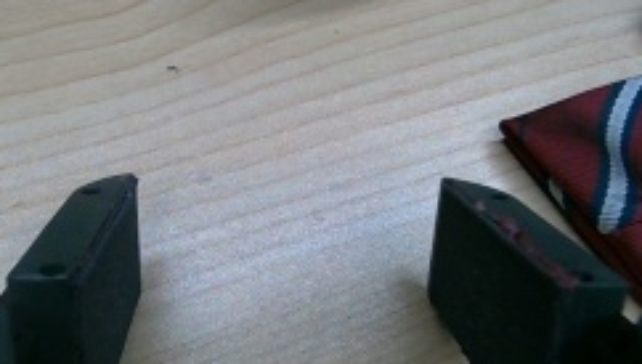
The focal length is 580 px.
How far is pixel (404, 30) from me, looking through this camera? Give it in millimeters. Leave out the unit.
146
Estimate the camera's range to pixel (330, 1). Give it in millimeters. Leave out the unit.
149
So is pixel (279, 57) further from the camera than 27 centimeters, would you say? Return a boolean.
false
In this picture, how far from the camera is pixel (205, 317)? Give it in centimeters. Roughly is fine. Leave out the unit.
10
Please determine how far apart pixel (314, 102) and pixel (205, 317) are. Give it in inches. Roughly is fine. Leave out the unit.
2
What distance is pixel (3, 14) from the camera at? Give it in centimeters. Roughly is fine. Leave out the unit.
13
